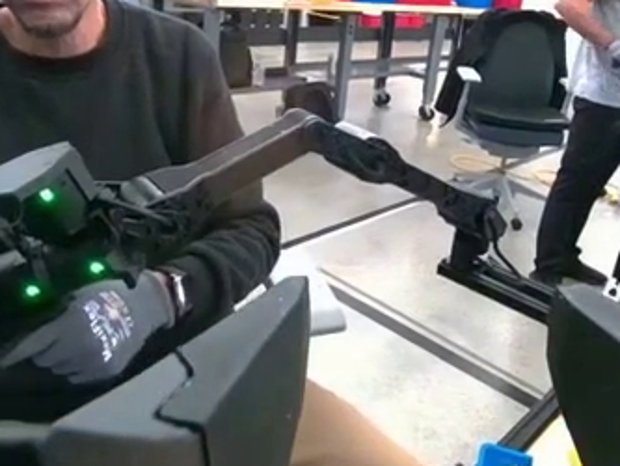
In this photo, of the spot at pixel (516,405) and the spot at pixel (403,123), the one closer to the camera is the spot at pixel (516,405).
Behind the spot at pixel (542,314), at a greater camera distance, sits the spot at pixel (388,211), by 2.54m.
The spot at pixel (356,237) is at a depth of 3.05m.
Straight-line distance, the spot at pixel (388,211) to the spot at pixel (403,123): 1.61m.
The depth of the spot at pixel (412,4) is 4.55m.
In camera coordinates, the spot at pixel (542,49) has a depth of 3.21m.
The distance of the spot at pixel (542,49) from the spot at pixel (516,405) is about 2.10m.
